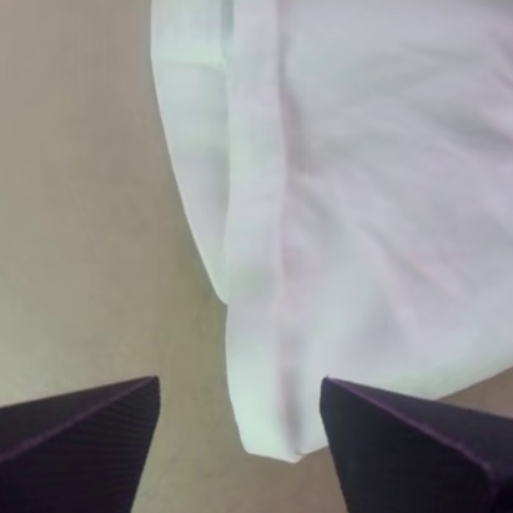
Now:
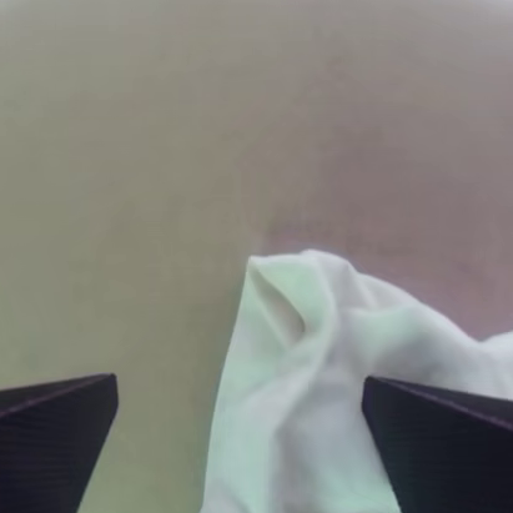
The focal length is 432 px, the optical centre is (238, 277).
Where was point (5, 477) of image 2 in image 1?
on the gripper
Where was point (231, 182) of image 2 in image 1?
out of view
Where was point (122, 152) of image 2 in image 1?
out of view
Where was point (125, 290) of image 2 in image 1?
out of view
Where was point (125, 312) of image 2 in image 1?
out of view
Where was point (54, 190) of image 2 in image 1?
out of view
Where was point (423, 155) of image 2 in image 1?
out of view
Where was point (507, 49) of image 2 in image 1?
out of view
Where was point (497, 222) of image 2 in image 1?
out of view
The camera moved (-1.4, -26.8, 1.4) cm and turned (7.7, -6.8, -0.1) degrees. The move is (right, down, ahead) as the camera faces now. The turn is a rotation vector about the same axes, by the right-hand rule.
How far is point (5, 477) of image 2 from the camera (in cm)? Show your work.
In image 1: it moves with the camera, so can't triangulate
Depth by eye ≈ 6.0 cm
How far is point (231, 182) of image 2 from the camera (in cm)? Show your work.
In image 1: out of view, so can't triangulate
Depth by eye ≈ 15.4 cm
